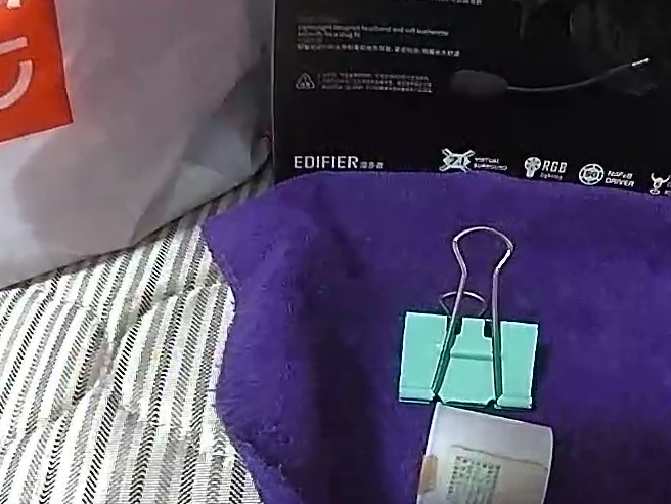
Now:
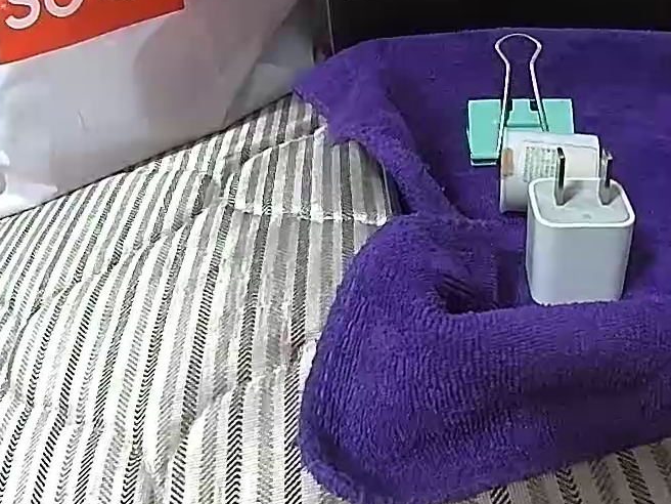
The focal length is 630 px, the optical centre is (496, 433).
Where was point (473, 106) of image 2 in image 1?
[412, 320]
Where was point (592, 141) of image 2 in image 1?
[541, 450]
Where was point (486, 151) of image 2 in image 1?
[419, 387]
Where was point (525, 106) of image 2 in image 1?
[477, 328]
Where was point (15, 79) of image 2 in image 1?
out of view
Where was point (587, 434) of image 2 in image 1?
out of view
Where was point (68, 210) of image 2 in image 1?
out of view
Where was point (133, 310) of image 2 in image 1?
out of view
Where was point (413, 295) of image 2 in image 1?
out of view
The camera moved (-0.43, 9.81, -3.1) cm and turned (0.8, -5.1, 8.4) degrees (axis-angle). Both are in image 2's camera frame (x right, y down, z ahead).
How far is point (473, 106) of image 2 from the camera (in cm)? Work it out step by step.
Match in image 1: (412, 320)
Lens distortion: too large to triangulate
Estimated depth ≈ 21.9 cm
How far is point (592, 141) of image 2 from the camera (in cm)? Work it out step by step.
Match in image 1: (541, 450)
Lens distortion: too large to triangulate
Estimated depth ≈ 18.6 cm
